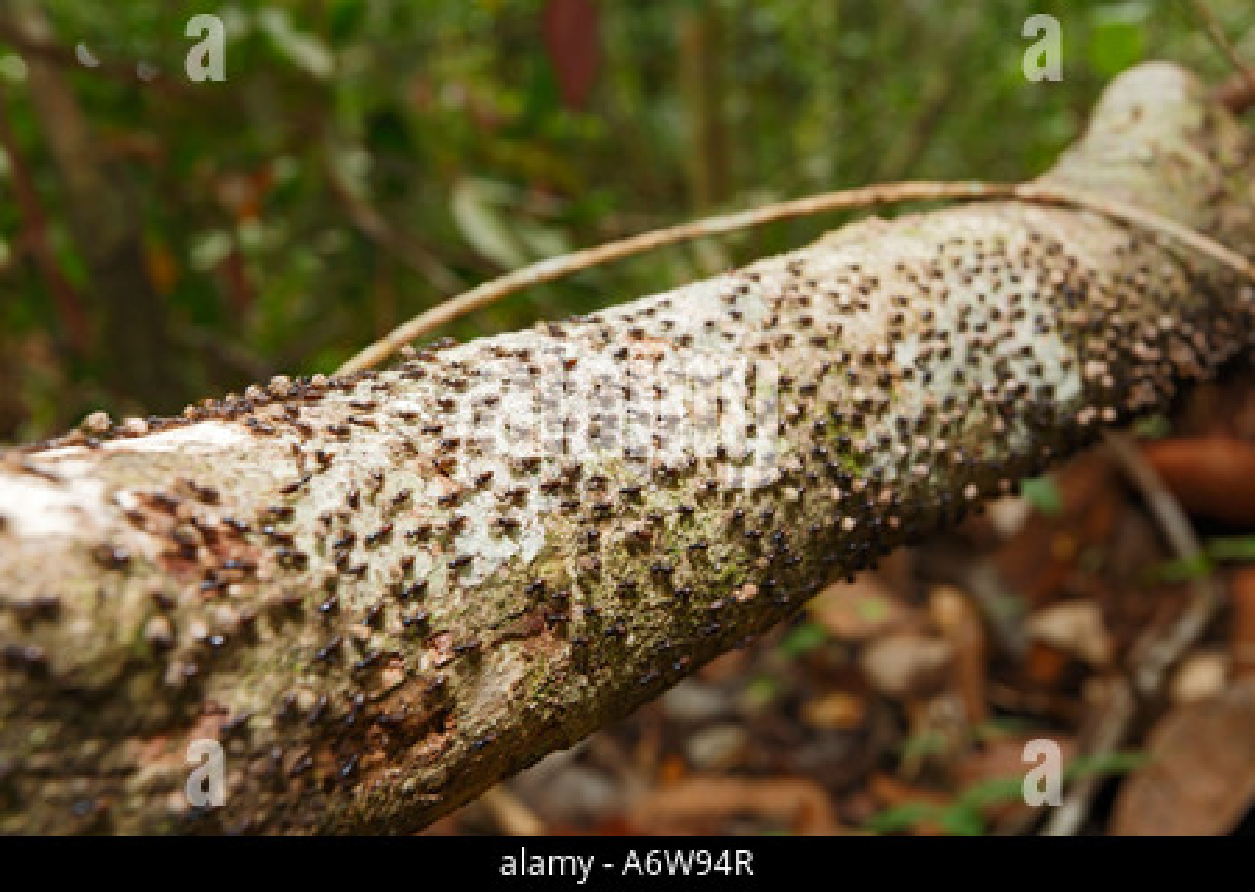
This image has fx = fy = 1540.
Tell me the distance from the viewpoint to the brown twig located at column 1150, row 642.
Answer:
70.5 cm from the camera.
